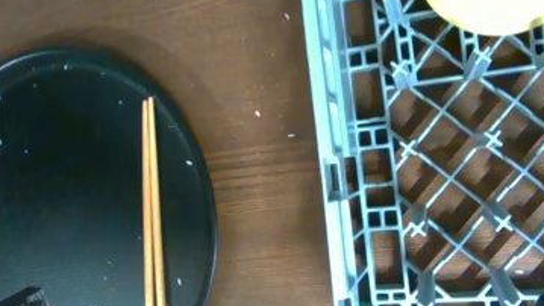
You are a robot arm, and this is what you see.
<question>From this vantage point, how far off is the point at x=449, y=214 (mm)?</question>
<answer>The point at x=449, y=214 is at a depth of 401mm.</answer>
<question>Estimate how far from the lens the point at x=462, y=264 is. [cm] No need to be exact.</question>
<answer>Relative to the camera, the point at x=462, y=264 sits at a depth of 40cm.</answer>
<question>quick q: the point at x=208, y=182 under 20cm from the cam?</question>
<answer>no</answer>
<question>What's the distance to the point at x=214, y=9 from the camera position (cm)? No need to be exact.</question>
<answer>The point at x=214, y=9 is at a depth of 47cm.</answer>
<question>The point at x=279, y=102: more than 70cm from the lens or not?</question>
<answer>no</answer>
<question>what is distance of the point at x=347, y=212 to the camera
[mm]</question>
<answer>In camera coordinates, the point at x=347, y=212 has a depth of 343mm.</answer>
